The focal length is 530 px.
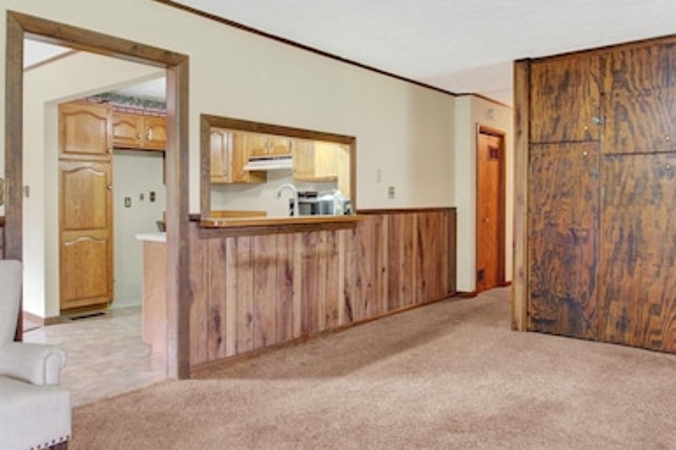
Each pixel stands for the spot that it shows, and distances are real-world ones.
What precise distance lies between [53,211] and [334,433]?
383 centimetres

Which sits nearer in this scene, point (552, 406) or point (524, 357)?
point (552, 406)

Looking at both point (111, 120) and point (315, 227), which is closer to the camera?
point (315, 227)

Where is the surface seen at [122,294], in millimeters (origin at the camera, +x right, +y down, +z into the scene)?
(-2568, 817, 6498)

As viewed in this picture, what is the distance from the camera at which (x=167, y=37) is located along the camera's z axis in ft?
11.2

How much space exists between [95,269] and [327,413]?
3623 mm

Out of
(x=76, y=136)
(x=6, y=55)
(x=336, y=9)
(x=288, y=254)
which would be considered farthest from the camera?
(x=76, y=136)

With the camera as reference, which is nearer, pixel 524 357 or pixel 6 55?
pixel 6 55

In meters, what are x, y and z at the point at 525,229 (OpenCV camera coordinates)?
(1.69, 0.03, 4.74)

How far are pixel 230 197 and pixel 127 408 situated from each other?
3.75 m

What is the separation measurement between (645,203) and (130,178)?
559cm

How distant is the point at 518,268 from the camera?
4.76m

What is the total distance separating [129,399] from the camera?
320cm

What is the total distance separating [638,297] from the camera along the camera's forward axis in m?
4.18

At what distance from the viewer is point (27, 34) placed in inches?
113

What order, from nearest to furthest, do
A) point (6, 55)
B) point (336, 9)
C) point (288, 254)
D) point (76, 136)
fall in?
point (6, 55) → point (336, 9) → point (288, 254) → point (76, 136)

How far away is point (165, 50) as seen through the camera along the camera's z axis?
11.1ft

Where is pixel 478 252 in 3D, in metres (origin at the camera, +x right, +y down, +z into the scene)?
(1.71, 0.32, 6.45)

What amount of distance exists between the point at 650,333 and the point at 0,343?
429cm

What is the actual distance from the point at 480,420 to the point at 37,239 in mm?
4358

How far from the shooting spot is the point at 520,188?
4.75 metres

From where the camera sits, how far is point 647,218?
413 centimetres

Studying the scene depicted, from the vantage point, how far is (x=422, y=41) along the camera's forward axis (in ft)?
13.8
